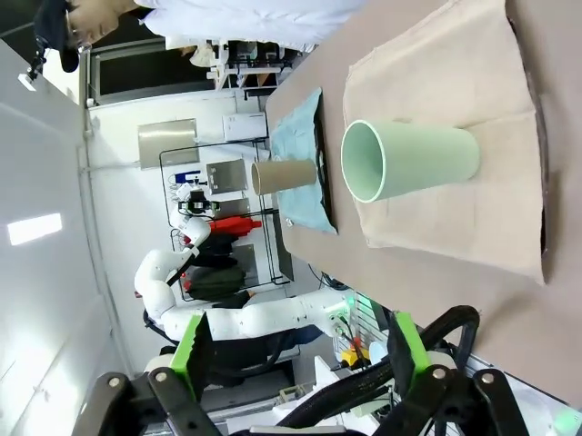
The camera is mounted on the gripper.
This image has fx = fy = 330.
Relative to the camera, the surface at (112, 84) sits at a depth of 12ft.
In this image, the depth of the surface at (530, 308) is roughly 1ft.
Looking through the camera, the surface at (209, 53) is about 11ft away.
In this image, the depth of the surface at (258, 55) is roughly 9ft.
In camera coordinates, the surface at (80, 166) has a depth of 12ft.
